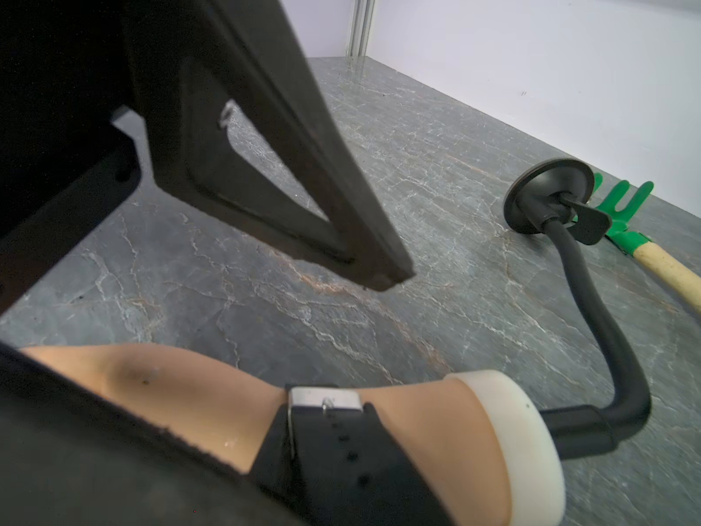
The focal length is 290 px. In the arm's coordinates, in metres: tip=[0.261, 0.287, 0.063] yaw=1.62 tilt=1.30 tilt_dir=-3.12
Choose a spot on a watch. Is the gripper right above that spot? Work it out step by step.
Watch: pixel (336, 451)
Going straight down, the gripper lands at: (311, 470)
Gap right in the image ≈ 0.000 m
Gap up in the image ≈ -0.016 m, after correcting for the viewing angle (in raw pixels, the point is above the landing spot)
Image right, in the arm's axes = (cos(yaw), sin(yaw)) = (cos(1.62), sin(1.62)) = (-0.049, 0.999)
Image up, in the arm's axes = (-sin(yaw), cos(yaw)) = (-0.999, -0.049)
Move = gap right * image right + gap up * image up = 0.000 * (-0.049, 0.999) + (-0.016) * (-0.999, -0.049) = (0.016, 0.001) m
Target = tip + move = (0.261, 0.287) + (0.016, 0.001) = (0.277, 0.288) m
Distance to move = sqrt(0.016^2 + 0.001^2) = 0.016 m
Lined up (within 0.02 m)? 0.016 < 0.02, so yes
